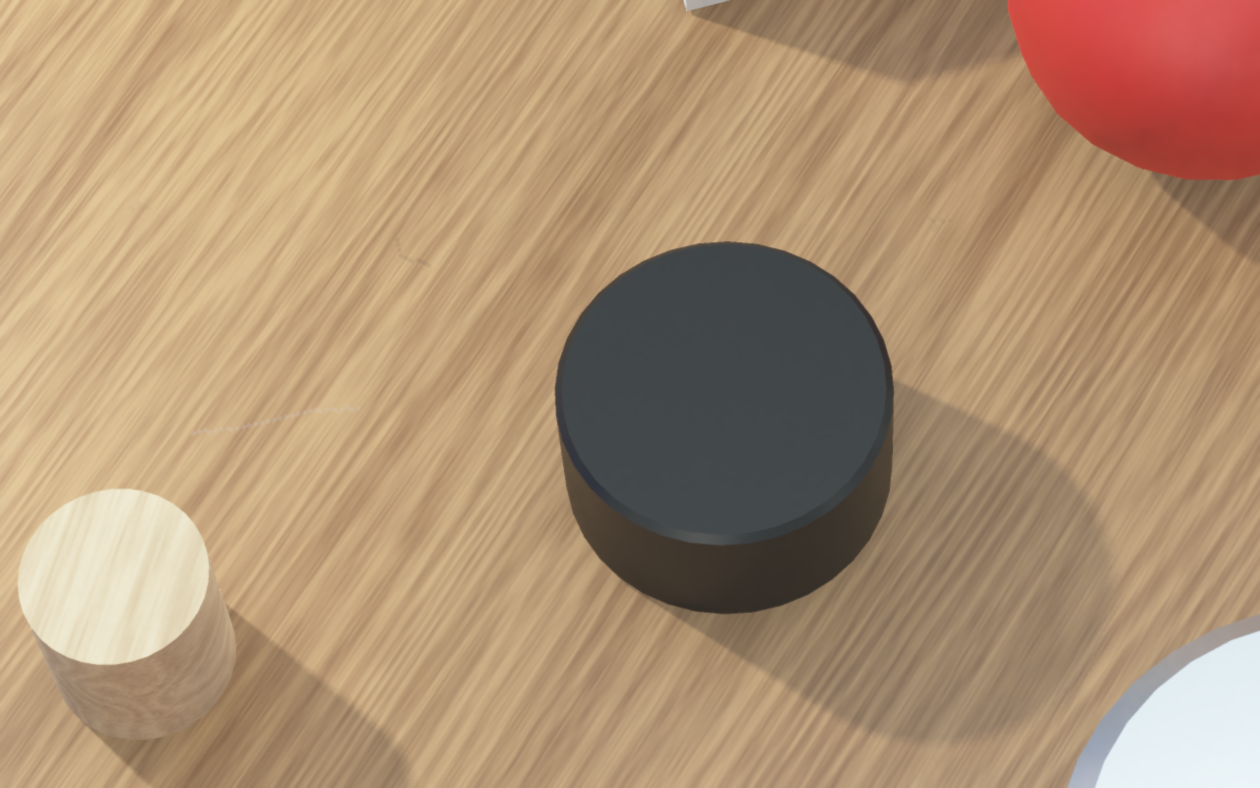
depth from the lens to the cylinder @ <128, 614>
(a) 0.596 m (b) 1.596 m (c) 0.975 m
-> (a) 0.596 m
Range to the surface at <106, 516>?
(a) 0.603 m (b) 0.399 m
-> (a) 0.603 m
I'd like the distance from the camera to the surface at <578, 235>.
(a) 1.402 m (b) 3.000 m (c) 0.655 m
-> (c) 0.655 m
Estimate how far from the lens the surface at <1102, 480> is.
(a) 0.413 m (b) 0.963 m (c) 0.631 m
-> (c) 0.631 m
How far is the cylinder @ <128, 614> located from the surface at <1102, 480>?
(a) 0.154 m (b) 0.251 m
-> (a) 0.154 m
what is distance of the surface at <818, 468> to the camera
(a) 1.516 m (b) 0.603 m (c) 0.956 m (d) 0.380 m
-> (b) 0.603 m
